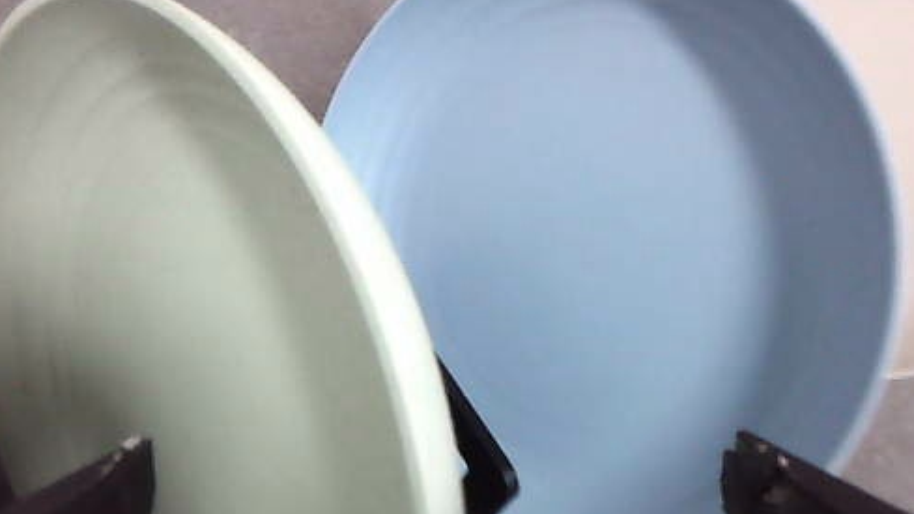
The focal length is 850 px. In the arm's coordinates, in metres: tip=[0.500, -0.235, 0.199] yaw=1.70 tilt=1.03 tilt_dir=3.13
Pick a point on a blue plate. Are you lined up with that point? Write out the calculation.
Blue plate: pixel (614, 150)
Going straight down, the gripper lands at: (443, 464)
Gap right in the picture ≈ 0.065 m
Gap up in the picture ≈ 0.135 m
Picture right, in the arm's axes = (cos(yaw), sin(yaw)) = (cos(1.70), sin(1.70)) = (-0.129, 0.992)
Picture up, in the arm's axes = (-sin(yaw), cos(yaw)) = (-0.992, -0.129)
Move = gap right × picture right + gap up × picture up = 0.065 × (-0.129, 0.992) + 0.135 × (-0.992, -0.129) = (-0.142, 0.047) m
Goal = tip + move = (0.500, -0.235) + (-0.142, 0.047) = (0.358, -0.188) m
Distance to move = √((-0.142)² + 0.047²) = 0.150 m
Lined up (within 0.02 m)? 0.150 ≥ 0.02, so no
